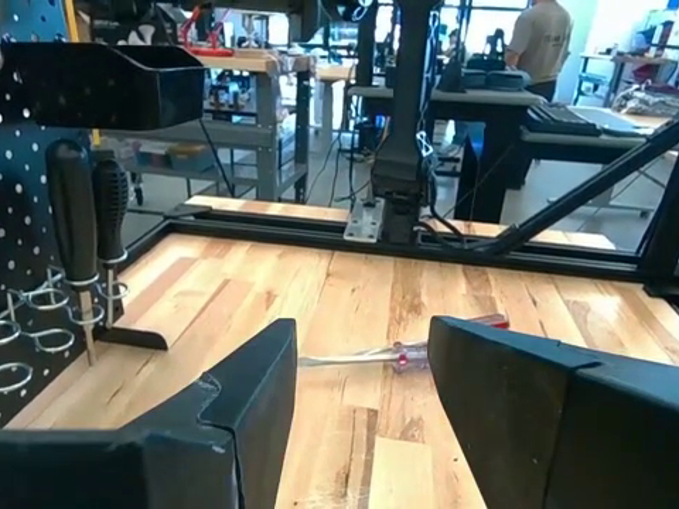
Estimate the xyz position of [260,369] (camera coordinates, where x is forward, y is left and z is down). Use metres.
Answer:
(0.076, 0.013, 0.019)

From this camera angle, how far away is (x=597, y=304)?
59.5 cm

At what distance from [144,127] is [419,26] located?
40.6 cm

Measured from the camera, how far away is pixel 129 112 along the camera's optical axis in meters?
0.298

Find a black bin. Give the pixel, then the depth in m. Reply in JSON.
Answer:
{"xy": [101, 77], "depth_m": 0.290}

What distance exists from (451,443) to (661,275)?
0.456 meters

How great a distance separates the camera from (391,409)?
409mm

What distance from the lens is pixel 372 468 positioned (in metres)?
0.349

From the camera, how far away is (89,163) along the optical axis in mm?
339

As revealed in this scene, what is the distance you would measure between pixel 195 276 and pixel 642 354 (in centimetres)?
54.0

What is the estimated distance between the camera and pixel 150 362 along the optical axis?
0.446 meters

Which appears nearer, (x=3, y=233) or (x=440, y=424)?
(x=3, y=233)

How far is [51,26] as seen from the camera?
13.49 inches

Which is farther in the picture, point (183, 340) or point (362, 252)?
point (362, 252)

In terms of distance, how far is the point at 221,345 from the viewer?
478mm

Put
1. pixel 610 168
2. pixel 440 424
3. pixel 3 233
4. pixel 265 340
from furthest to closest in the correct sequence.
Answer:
pixel 610 168 → pixel 440 424 → pixel 3 233 → pixel 265 340

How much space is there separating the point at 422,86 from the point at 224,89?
2140mm

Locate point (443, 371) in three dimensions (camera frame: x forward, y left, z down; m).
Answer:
(0.098, -0.022, 0.025)
